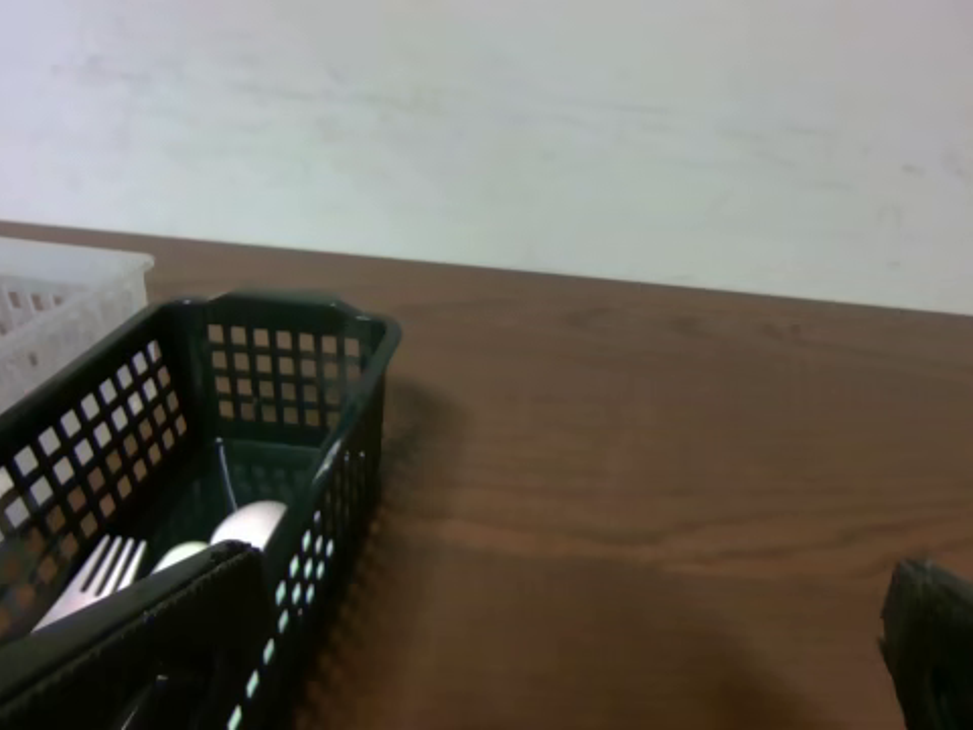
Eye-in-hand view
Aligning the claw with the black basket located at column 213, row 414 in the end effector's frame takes 7.8 in left and 4.1 in down.
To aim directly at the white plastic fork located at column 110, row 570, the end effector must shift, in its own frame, down.
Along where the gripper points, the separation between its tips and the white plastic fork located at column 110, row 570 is 5.6 in.
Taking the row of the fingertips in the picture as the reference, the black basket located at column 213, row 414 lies above it.
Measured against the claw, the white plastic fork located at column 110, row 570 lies left.
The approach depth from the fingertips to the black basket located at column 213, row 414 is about 9.6 in.
